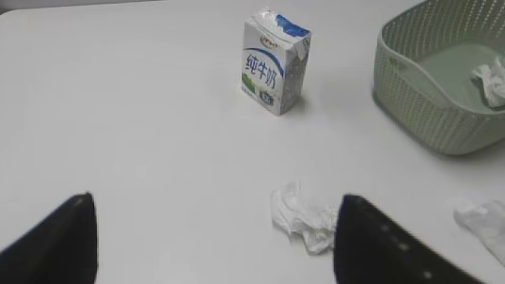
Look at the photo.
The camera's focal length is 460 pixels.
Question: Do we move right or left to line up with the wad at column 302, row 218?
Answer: Right, as far as I can tell.

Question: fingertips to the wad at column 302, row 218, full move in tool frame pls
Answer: Go 80 millimeters to the right, 161 millimeters down and 236 millimeters forward.

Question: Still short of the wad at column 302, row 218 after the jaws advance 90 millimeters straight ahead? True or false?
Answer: True

